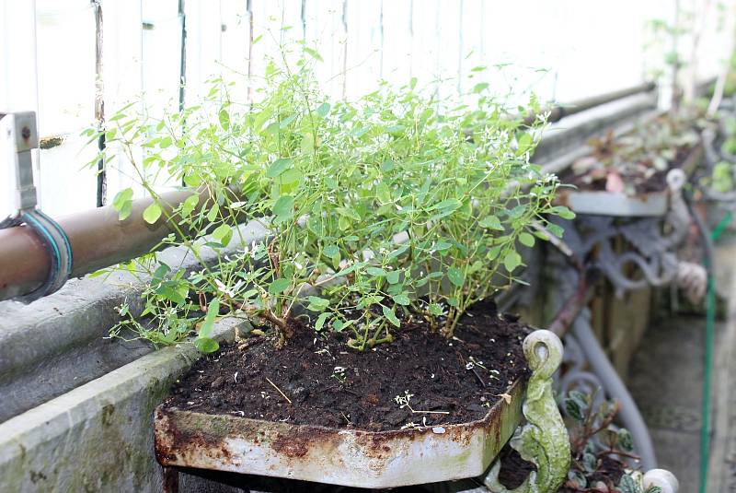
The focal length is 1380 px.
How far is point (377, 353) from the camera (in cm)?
137.3
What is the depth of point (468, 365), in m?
1.399
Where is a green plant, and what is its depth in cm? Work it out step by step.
Pixel: (334, 205)
Edge pixels: (117, 209), (566, 209)
Size in pixels = 566 - 117 = 449 px
True size ≈ 44.7 cm
Distance = focal length * true size / size in pixels = 1380 * 44.7 / 449 = 137.4 cm
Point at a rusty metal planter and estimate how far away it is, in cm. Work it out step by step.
Pixel: (336, 447)
Edge pixels: (156, 447), (499, 447)
Size in pixels = 499 - 156 = 343 px
True size ≈ 31.2 cm
Distance = focal length * true size / size in pixels = 1380 * 31.2 / 343 = 125.5 cm
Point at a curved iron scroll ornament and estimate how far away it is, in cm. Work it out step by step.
Pixel: (642, 244)
Edge pixels: (579, 254), (687, 231)
Size in pixels = sqrt((687 - 579)^2 + (254 - 231)^2) = 110 px
True size ≈ 22.7 cm
Distance = focal length * true size / size in pixels = 1380 * 22.7 / 110 = 284.8 cm
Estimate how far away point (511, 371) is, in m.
1.416
